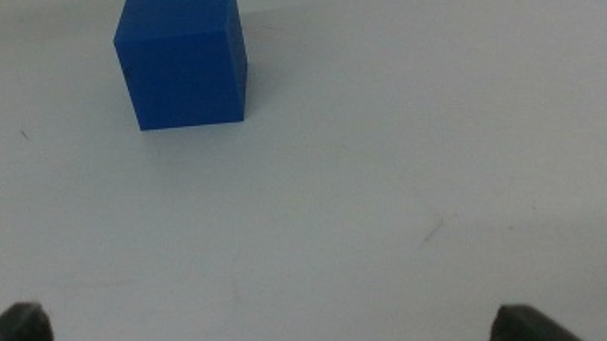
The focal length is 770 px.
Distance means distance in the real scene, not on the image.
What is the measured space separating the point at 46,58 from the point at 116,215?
0.489 feet

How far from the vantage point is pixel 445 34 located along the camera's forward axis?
1.299 ft

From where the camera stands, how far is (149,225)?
0.312m

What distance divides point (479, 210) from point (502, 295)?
4.1 cm

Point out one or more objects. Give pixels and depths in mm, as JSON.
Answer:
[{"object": "blue cube", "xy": [181, 53], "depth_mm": 333}]

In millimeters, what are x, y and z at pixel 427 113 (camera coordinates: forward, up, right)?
(349, 25, 54)

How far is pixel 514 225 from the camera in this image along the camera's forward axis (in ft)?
0.960

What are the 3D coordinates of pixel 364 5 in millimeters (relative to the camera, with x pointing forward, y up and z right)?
(428, 90, 33)

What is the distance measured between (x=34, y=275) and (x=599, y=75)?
257 mm

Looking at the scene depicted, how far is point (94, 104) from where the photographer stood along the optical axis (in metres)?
0.383

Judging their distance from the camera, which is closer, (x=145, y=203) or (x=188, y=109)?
(x=145, y=203)

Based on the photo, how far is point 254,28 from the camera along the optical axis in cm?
42.4

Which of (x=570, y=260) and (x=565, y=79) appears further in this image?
(x=565, y=79)

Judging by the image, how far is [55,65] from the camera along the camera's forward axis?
1.368 feet

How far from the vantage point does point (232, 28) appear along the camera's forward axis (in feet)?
1.152

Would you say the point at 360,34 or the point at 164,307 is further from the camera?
the point at 360,34

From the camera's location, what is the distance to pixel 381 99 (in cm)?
36.1

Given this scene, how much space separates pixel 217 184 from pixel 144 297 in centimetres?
6.5
